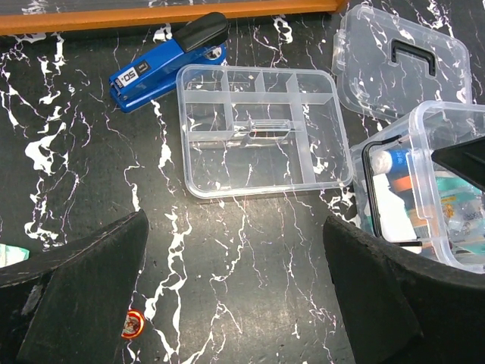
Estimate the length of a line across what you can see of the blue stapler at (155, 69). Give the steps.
Actual span ≈ 14.7 cm
Endpoints: (110, 93), (227, 31)
Span in pixels = √((227 − 110)² + (93 − 31)²) = 132 px
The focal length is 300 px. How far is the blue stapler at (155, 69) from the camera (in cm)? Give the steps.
Depth = focal length × actual span ÷ span in pixels = 300 × 14.7 ÷ 132 = 33.4 cm
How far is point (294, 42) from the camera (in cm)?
41.7
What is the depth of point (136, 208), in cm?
31.4
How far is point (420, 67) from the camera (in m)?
0.468
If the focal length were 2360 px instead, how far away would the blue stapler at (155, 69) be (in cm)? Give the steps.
Depth = focal length × actual span ÷ span in pixels = 2360 × 14.7 ÷ 132 = 262.8 cm
